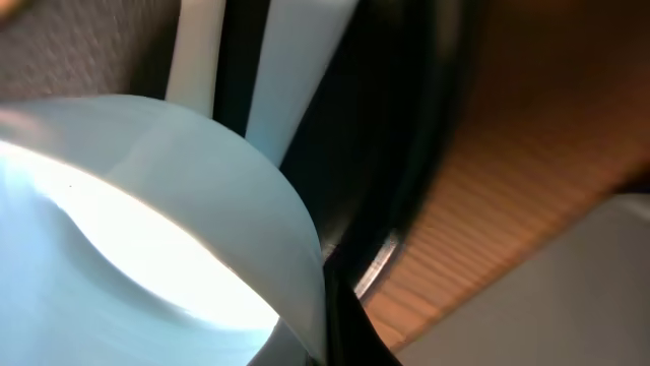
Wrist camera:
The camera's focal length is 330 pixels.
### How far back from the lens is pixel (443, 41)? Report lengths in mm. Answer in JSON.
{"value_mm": 97}

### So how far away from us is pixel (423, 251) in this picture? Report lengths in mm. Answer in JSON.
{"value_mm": 137}

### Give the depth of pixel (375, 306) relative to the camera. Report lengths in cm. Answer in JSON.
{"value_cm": 15.6}

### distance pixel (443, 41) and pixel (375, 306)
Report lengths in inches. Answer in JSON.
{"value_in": 4.6}

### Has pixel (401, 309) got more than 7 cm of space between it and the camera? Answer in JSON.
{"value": true}

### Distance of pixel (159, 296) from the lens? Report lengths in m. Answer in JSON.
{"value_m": 0.135}

